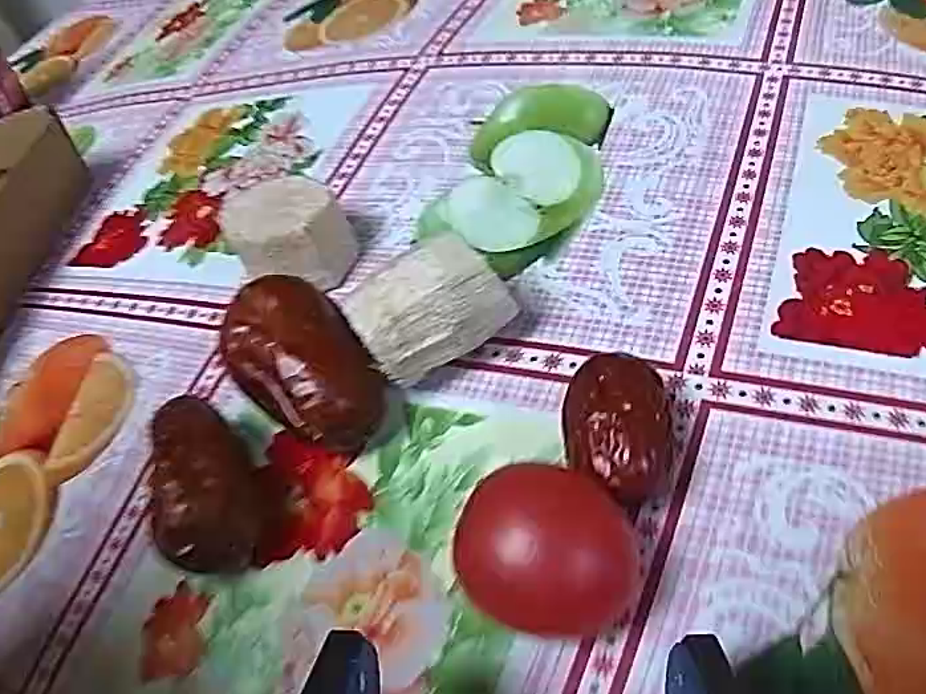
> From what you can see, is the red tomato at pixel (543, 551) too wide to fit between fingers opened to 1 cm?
Yes.
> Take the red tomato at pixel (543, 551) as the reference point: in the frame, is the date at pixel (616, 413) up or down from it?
Up.
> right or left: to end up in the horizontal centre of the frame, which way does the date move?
Left.
